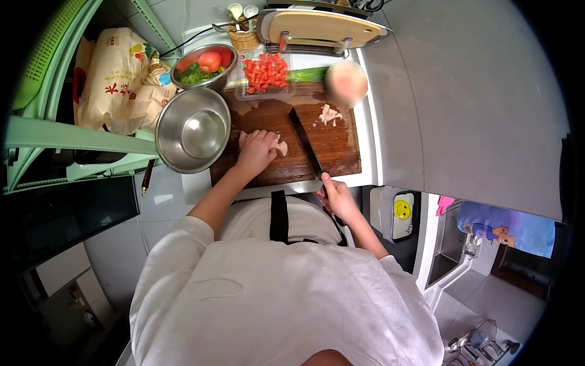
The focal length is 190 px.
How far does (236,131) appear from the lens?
48.6 cm

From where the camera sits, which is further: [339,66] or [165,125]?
[339,66]

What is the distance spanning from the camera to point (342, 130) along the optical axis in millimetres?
526

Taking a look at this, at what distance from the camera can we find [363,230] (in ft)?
1.21

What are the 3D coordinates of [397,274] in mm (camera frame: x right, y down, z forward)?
(224, 192, 305)

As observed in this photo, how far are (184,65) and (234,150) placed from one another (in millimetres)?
302

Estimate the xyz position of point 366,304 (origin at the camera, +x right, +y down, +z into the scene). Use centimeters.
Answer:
(8.6, 13.5, 16.1)

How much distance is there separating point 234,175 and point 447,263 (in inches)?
56.40

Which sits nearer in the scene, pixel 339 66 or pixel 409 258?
pixel 339 66

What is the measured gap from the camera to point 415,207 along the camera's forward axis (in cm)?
71.5

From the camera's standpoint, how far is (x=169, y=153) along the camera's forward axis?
1.323ft

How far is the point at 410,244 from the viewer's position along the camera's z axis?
0.72m

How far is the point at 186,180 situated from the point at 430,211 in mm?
919

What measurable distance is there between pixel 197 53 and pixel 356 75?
48.4cm

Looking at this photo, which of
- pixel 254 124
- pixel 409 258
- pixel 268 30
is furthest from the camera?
pixel 409 258

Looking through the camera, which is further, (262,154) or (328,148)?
(328,148)

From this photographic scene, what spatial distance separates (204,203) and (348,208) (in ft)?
0.99

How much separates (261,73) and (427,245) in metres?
0.93

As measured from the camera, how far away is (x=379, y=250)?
35.5 cm

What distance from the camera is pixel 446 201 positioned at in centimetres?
60.3

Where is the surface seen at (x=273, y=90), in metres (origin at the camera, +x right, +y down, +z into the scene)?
(-0.045, -0.257, 0.485)

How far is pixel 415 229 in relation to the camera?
71.9cm

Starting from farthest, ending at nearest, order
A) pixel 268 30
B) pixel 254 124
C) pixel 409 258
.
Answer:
pixel 409 258 → pixel 254 124 → pixel 268 30
